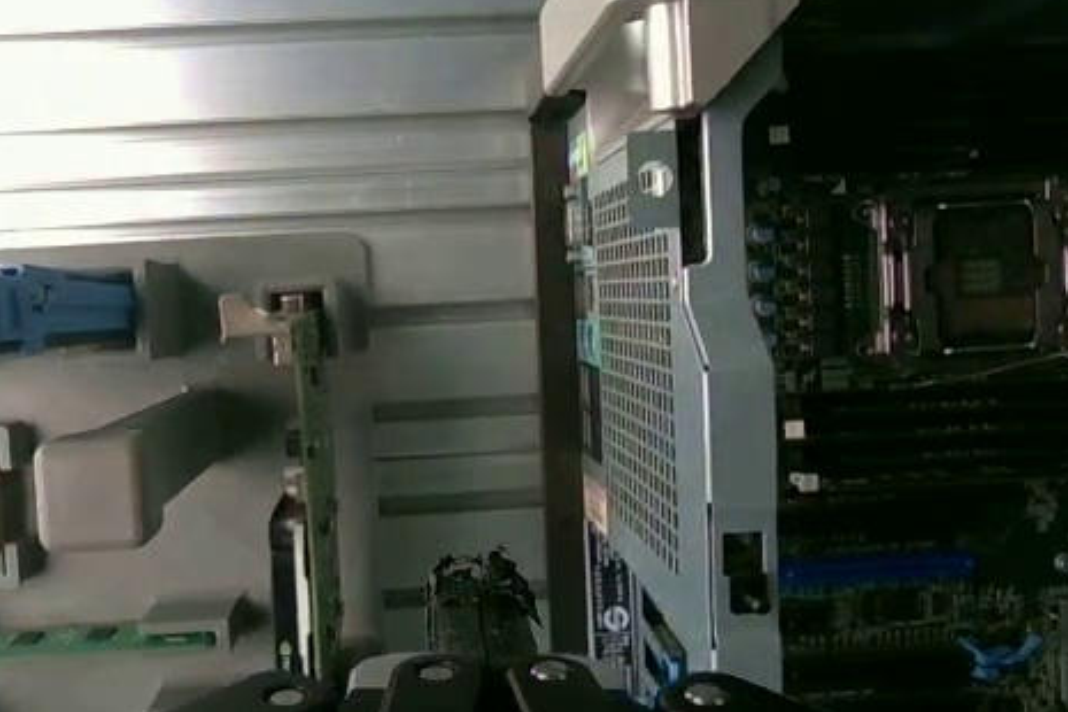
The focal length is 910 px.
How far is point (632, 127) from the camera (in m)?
0.261
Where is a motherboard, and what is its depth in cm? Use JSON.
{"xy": [958, 210], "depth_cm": 36.1}
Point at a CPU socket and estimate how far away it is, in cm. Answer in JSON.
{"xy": [979, 267], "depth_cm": 36.3}
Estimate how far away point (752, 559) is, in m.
0.214
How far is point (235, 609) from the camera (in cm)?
36.6
